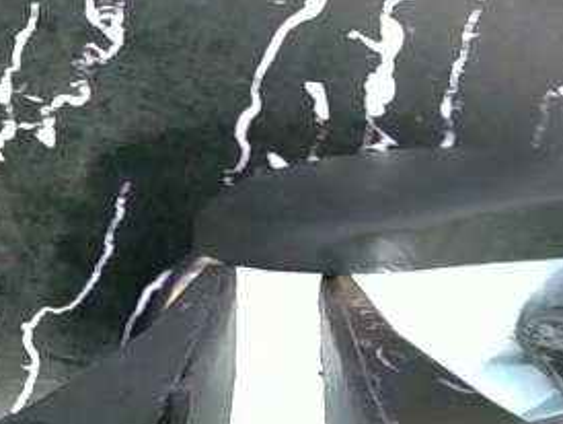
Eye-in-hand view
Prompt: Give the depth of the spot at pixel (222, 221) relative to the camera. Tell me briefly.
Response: Somewhere near 16.3cm.

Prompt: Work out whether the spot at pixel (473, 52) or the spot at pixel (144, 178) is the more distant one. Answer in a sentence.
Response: The spot at pixel (473, 52) is more distant.

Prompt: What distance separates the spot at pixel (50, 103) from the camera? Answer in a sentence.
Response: That's 19.3cm.

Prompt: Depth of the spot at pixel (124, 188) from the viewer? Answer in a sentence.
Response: I'd estimate 20.1cm.

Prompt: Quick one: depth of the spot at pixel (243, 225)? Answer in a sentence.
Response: That's 15.8cm.

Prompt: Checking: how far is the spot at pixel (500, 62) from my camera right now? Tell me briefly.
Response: About 24.5cm from the camera.

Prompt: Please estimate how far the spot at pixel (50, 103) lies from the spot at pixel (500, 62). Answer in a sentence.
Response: The distance is about 13.5cm.

